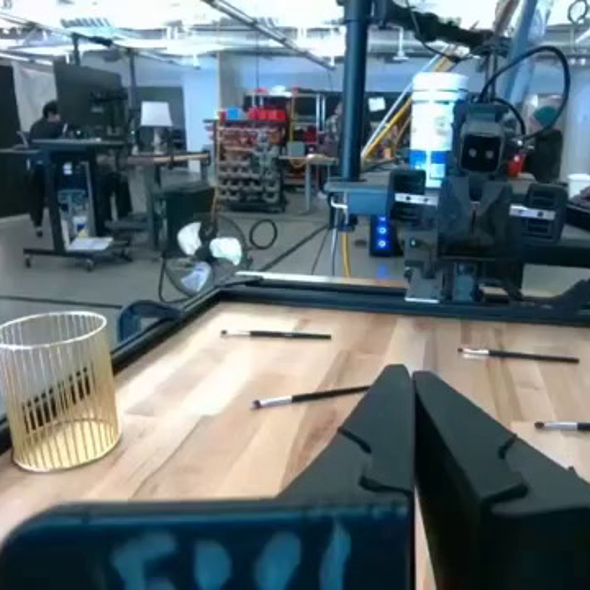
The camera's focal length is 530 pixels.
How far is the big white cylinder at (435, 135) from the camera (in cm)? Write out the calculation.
True size ~ 11.3 cm
Endpoints: (431, 185), (441, 73)
Apparent size = sqrt((441 - 431)**2 + (185 - 73)**2) = 112 px
Depth = focal length * true size / apparent size = 530 * 11.3 / 112 = 53.5 cm
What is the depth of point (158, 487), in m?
0.32
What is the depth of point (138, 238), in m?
3.39
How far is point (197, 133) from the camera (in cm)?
369.4
